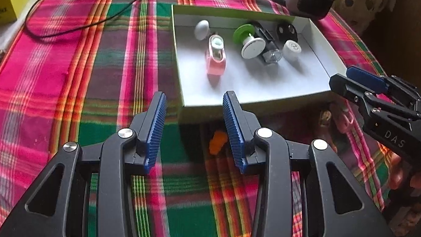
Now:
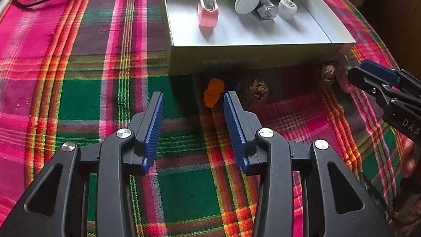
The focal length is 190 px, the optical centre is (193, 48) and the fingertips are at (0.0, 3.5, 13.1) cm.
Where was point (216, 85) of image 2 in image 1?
[220, 136]
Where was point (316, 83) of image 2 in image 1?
[314, 130]
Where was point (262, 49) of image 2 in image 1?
[265, 104]
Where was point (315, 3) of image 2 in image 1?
[319, 41]
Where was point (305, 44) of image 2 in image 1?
[307, 94]
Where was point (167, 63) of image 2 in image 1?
[177, 113]
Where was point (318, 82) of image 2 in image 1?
[316, 129]
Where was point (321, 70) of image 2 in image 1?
[318, 116]
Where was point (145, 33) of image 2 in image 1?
[156, 80]
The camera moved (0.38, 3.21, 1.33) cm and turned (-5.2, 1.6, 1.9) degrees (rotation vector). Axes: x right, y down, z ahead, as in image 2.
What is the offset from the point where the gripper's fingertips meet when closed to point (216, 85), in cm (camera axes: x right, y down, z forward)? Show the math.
Match in image 1: (220, 136)
Lens distortion: too large to triangulate
Depth ≈ 13.6 cm
Right of the camera = (x - centre x) * depth / focal length = (216 - 193) * 13.6 / 190 = 1.6 cm
Down from the camera = (y - centre y) * depth / focal length = (85 - 48) * 13.6 / 190 = 2.6 cm
From the fingertips = (right, down, depth) - fingertips = (1.6, 2.6, 13.6) - (0.0, 3.5, 13.1) = (1.6, -0.9, 0.5) cm
Between the fingers? maybe
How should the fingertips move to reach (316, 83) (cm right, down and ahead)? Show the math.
Match in image 1: (314, 130)
Lens distortion: too large to triangulate
Depth ≈ 16.7 cm
Right of the camera ≈ 12.8 cm
Down from the camera ≈ 3.6 cm
From the fingertips = (right, down, depth) - fingertips = (12.8, 3.6, 16.7) - (0.0, 3.5, 13.1) = (12.8, 0.1, 3.6) cm
Between the fingers? no
